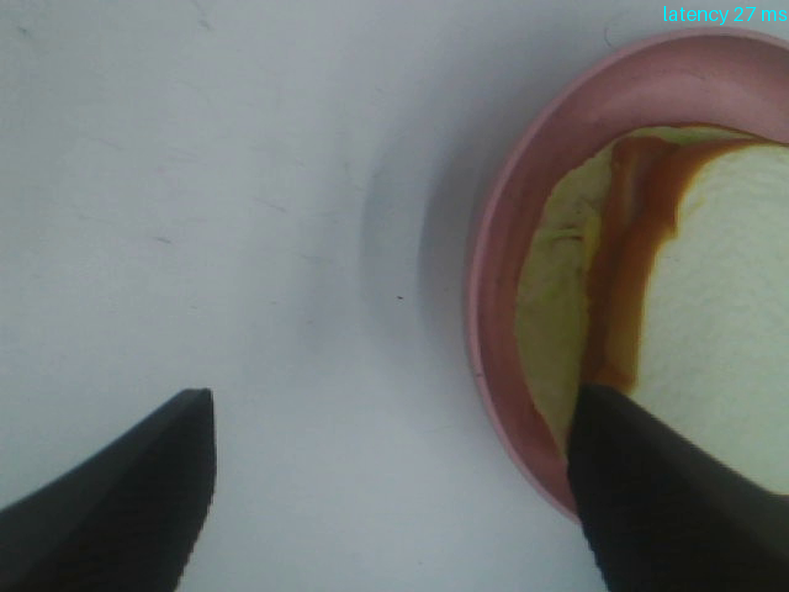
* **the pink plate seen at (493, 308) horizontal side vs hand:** right
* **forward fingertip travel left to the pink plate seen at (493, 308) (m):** 0.125
